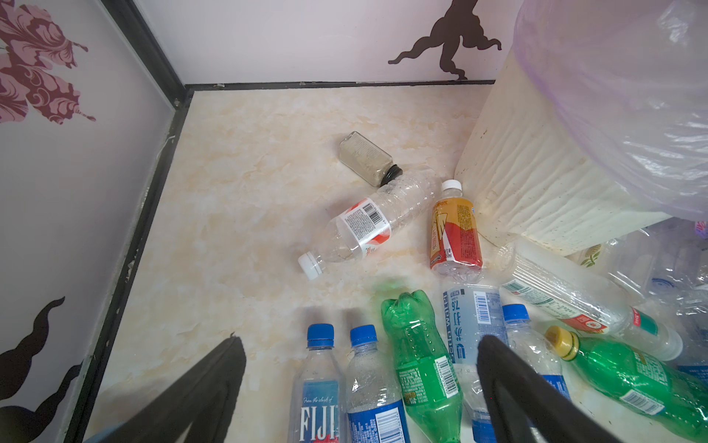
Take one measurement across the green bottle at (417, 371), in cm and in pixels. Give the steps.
Physical size ≈ 5.6 cm
Edge pixels: (397, 378), (451, 361)
Size in pixels = sqrt((451 - 397)^2 + (378 - 361)^2) = 57 px
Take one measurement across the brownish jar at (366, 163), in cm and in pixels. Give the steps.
Physical size ≈ 5.2 cm
Edge pixels: (358, 175), (379, 148)
Size in pixels = sqrt((379 - 358)^2 + (175 - 148)^2) = 34 px
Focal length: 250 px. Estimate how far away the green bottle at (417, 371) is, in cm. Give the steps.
Distance = focal length * physical size / size in pixels = 250 * 5.6 / 57 = 24.6 cm
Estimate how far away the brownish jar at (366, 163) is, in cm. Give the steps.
Distance = focal length * physical size / size in pixels = 250 * 5.2 / 34 = 38.2 cm
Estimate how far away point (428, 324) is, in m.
0.27
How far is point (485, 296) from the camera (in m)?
0.28
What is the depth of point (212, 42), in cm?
46.5
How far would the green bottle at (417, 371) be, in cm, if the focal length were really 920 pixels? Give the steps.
Distance = focal length * physical size / size in pixels = 920 * 5.6 / 57 = 90.4 cm
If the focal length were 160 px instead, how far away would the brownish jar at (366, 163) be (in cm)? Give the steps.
Distance = focal length * physical size / size in pixels = 160 * 5.2 / 34 = 24.5 cm
